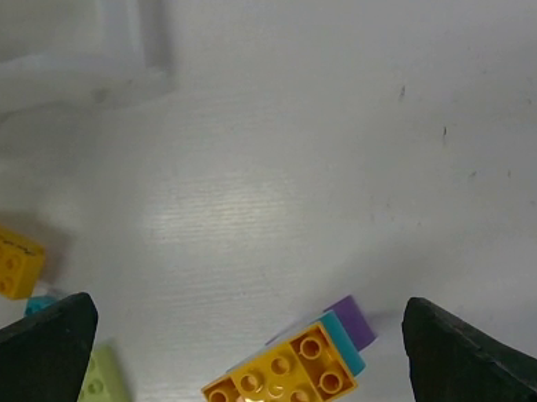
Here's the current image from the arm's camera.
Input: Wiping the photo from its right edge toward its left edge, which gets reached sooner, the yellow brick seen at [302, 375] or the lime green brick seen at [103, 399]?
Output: The yellow brick
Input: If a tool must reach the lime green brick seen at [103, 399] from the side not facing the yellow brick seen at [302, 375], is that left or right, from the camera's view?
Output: Left
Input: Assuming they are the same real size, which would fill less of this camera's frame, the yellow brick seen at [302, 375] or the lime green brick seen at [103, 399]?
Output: The lime green brick
